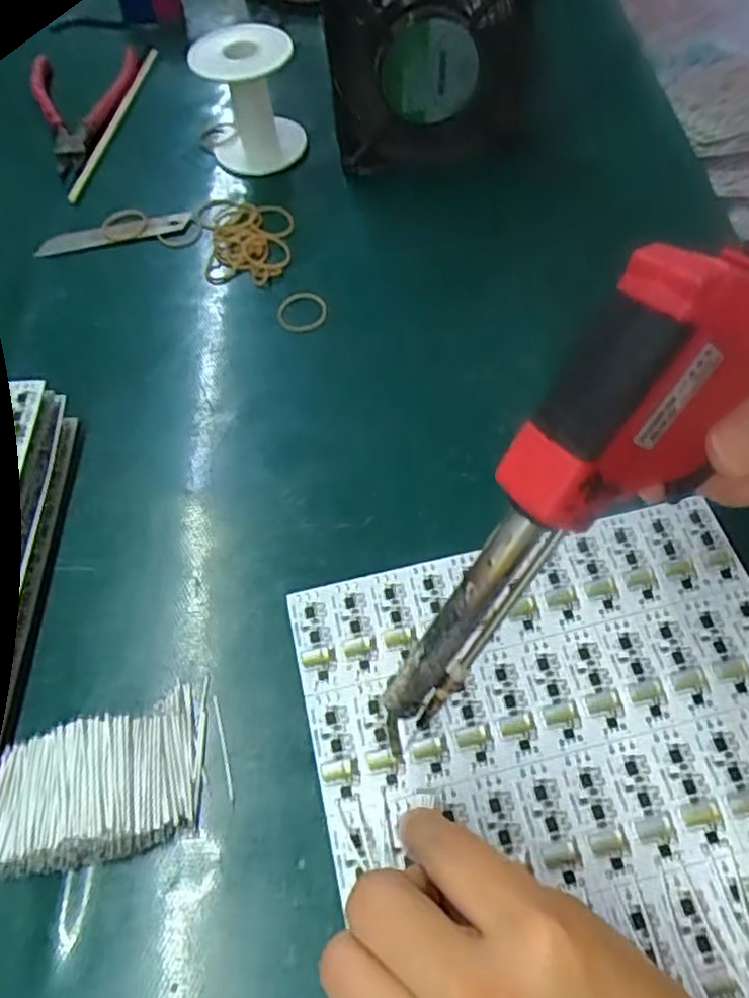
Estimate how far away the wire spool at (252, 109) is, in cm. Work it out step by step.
Edges: (233, 25), (270, 175)
Real size parallel to the image plane ≈ 10.4 cm
Apparent size = √((270 - 233)² + (175 - 25)²) = 154 px
Focal length ≈ 680 px
Depth = focal length × real size / apparent size = 680 × 10.4 / 154 = 45.9 cm
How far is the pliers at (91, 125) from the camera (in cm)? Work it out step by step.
Edges: (133, 46), (63, 179)
Real size parallel to the image plane ≈ 11.3 cm
Apparent size = √((133 - 63)² + (179 - 46)²) = 150 px
Depth = focal length × real size / apparent size = 680 × 11.3 / 150 = 51.2 cm
